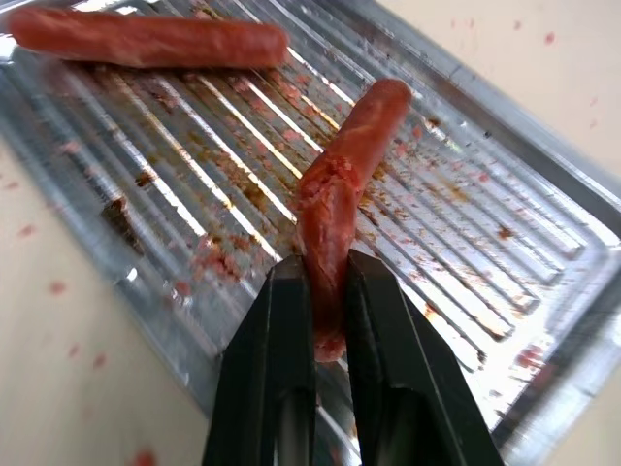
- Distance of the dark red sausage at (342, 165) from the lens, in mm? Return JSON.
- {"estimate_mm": 95}
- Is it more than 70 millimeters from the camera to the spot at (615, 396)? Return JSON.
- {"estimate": true}
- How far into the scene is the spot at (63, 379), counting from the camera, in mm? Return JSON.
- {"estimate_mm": 105}
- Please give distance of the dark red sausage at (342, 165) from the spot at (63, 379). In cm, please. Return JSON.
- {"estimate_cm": 9.6}
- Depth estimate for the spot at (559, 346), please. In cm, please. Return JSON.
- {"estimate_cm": 11.7}
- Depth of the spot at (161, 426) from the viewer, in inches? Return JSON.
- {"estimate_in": 4.1}
